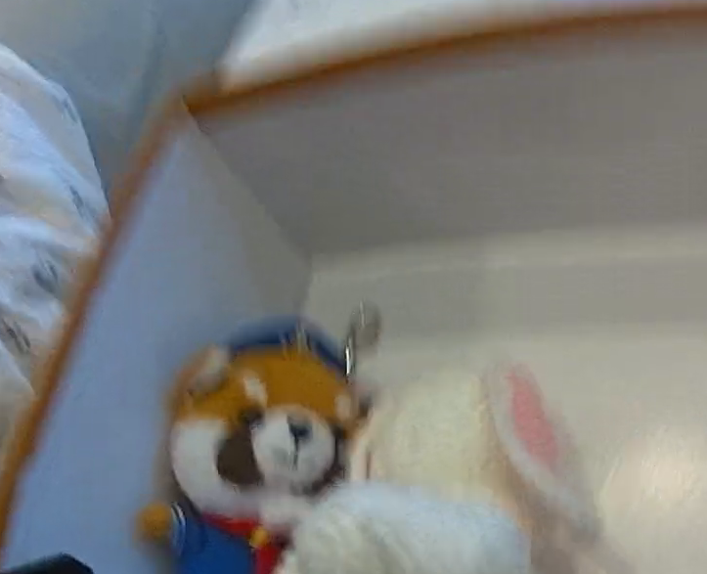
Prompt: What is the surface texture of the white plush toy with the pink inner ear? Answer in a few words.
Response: Soft and fuzzy

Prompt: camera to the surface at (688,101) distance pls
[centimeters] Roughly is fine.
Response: 23

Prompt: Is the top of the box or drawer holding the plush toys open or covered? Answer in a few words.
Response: Open

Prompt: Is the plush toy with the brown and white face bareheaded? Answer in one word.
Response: No

